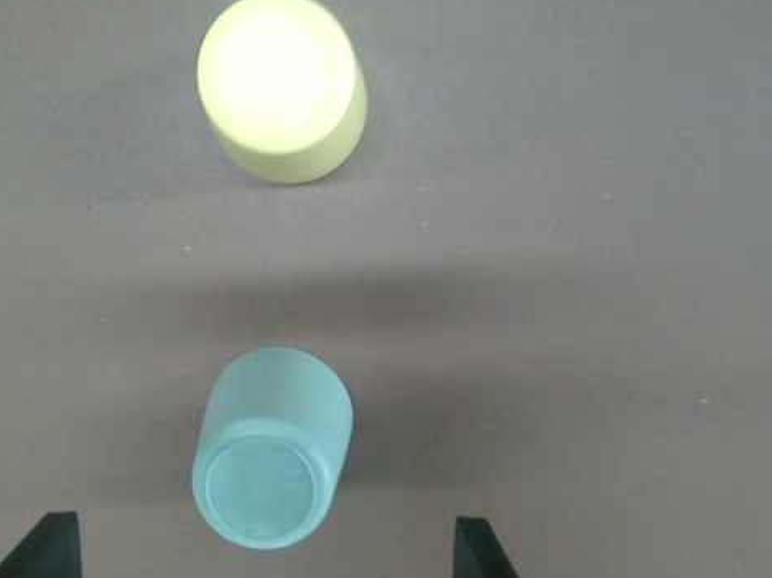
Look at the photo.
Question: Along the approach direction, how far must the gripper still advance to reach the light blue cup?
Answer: 8.4 cm

